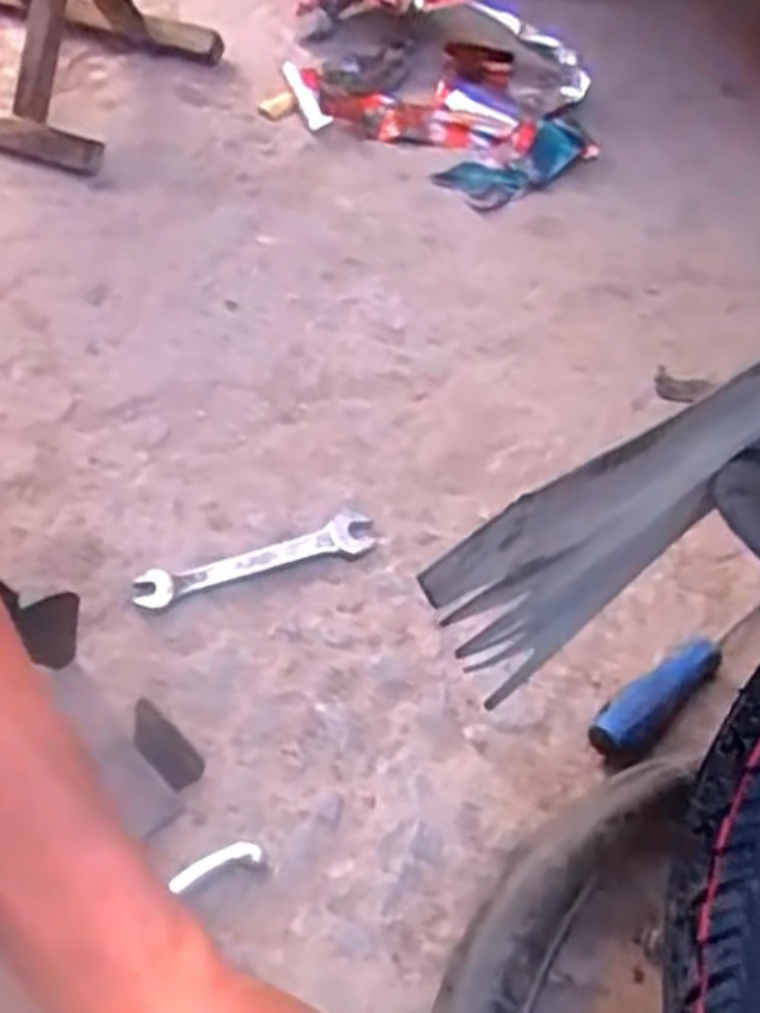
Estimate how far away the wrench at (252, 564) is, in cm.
66.0
